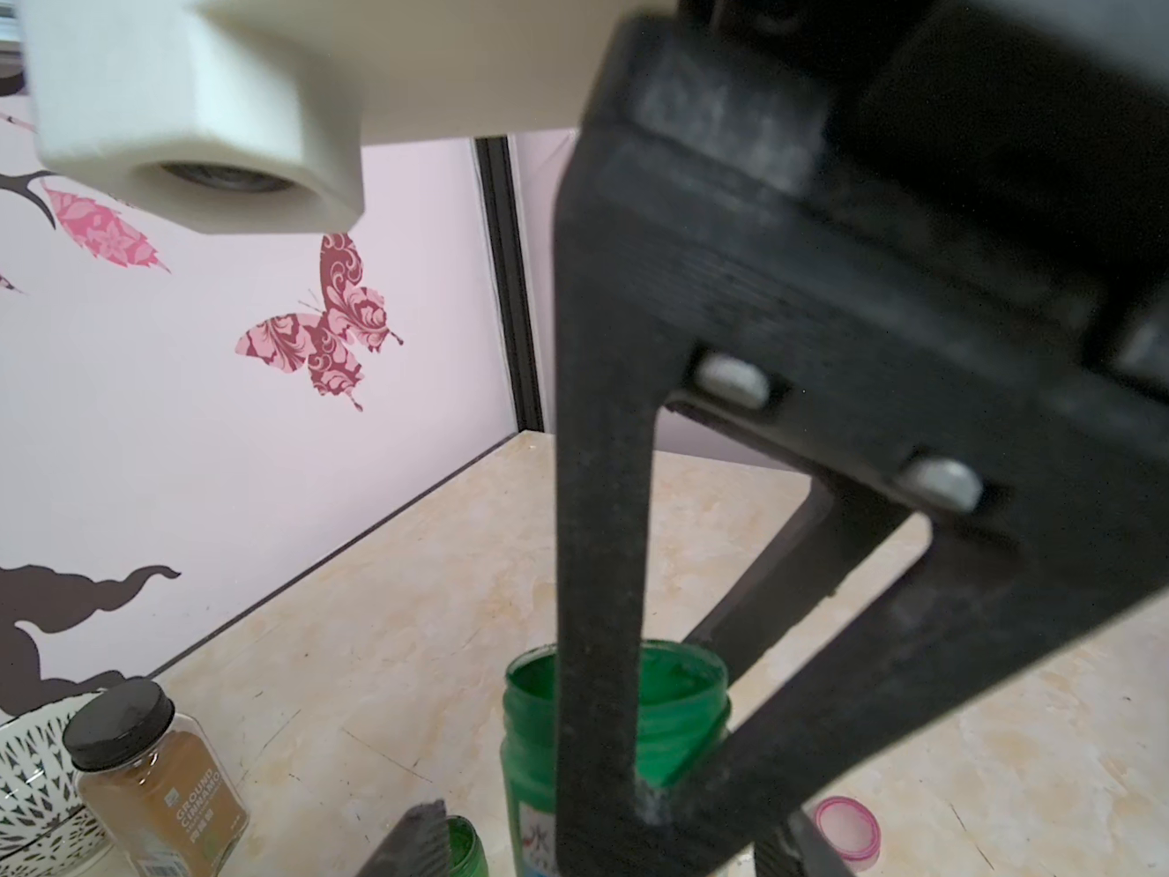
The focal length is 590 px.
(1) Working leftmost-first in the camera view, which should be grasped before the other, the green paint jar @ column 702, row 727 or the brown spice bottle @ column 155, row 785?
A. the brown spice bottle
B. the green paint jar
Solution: A
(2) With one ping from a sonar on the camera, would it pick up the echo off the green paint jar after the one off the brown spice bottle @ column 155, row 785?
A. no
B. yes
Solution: A
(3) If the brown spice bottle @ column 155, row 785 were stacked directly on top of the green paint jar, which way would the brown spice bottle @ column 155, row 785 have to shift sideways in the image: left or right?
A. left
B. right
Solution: B
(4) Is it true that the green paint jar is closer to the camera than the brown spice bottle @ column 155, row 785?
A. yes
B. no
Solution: A
